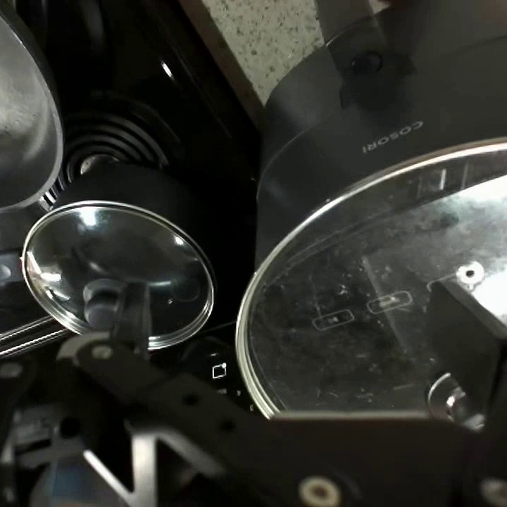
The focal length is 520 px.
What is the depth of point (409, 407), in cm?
33.4
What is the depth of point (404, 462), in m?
0.09
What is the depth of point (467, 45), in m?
0.32
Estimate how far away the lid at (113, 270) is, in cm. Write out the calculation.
Physical size ≈ 18.0 cm
Endpoints: (24, 251), (213, 292)
Apparent size = √((213 - 24)² + (292 - 251)²) = 193 px
Depth = focal length · physical size / apparent size = 520 · 18.0 / 193 = 48.5 cm
